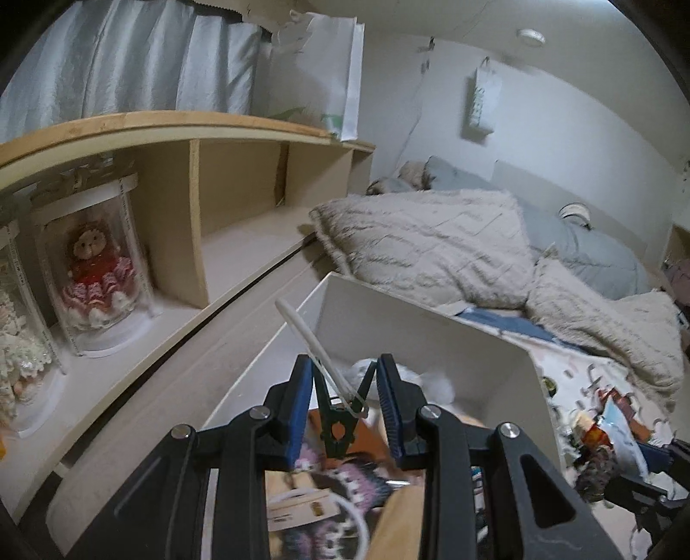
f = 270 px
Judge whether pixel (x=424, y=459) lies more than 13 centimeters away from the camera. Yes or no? no
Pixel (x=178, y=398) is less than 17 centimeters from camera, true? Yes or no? no
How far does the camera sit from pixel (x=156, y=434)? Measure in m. Pixel (x=156, y=434) appears at a camera distance of 0.209 meters.
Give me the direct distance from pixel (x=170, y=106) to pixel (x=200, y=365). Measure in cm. The vector from pixel (x=170, y=106) to pixel (x=200, y=365) has a length of 59.5 centimeters.
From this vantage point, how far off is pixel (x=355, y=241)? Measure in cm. Pixel (x=355, y=241) has a depth from the camera of 51.6 centimeters.
